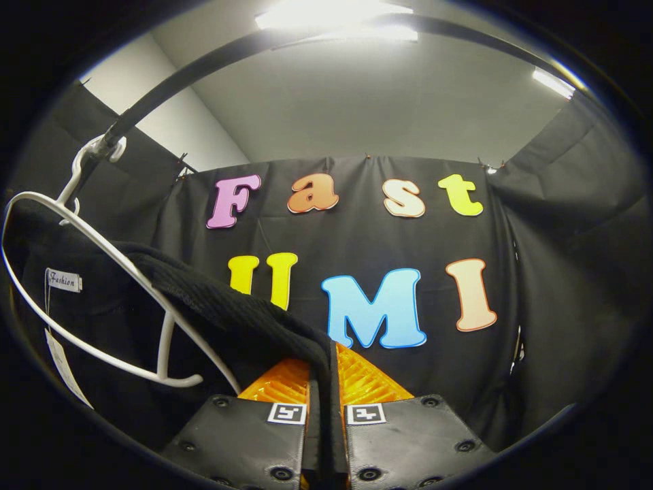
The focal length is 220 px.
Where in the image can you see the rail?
[215,69]

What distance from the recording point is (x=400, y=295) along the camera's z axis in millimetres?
692

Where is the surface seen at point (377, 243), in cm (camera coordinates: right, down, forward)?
(18.8, -0.5, 79.5)

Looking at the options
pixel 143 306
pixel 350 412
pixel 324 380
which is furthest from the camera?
pixel 143 306

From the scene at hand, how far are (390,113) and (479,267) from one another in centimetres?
191.9

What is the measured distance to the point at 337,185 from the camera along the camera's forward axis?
965 mm

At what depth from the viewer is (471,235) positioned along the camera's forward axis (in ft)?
2.425

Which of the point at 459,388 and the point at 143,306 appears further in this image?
the point at 459,388

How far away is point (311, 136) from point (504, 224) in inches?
84.31

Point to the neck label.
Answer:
[64,280]

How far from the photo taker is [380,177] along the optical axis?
95.6 centimetres

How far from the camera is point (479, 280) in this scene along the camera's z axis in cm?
64.6

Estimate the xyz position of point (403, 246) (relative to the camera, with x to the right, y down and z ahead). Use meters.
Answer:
(0.282, 0.006, 0.771)

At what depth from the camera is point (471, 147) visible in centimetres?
191.2

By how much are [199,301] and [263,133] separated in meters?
2.571

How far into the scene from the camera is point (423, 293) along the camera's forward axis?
676 millimetres

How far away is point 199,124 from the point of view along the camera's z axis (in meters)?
1.684

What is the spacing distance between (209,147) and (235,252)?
1872 millimetres

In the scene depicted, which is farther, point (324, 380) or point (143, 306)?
point (143, 306)
